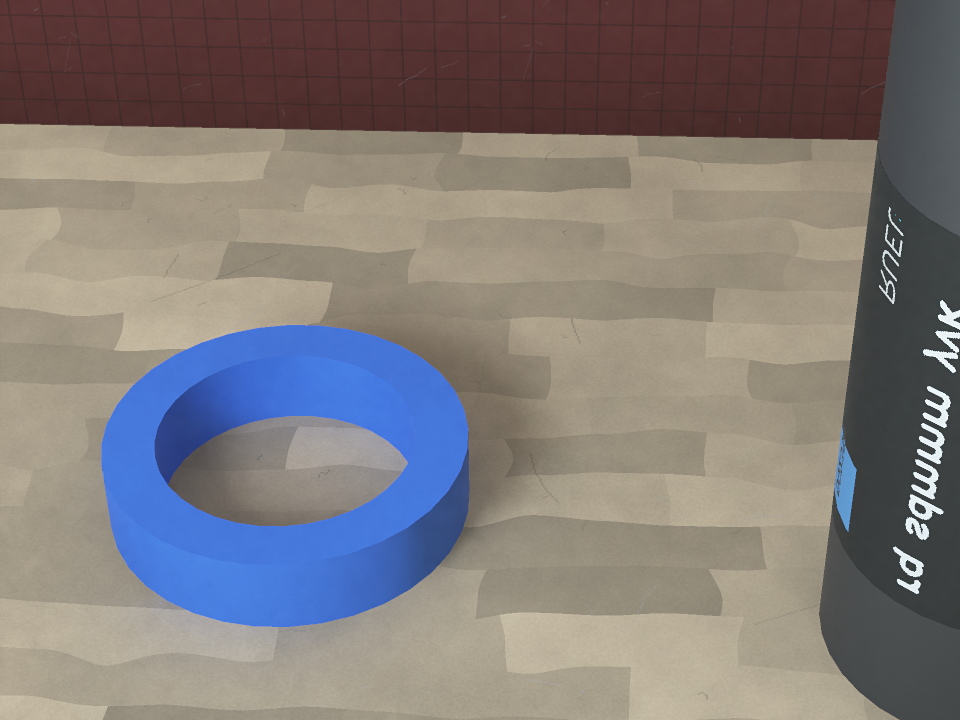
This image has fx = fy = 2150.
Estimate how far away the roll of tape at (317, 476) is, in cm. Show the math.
Physical size: about 10.4 cm
Edges: (103, 476), (468, 476)
Size in pixels = 468 - 103 = 365 px
Distance from the camera = focal length * physical size / size in pixels = 2150 * 10.4 / 365 = 61.3 cm
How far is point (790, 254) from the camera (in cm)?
73.4
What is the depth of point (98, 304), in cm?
71.6
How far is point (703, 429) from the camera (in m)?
0.663
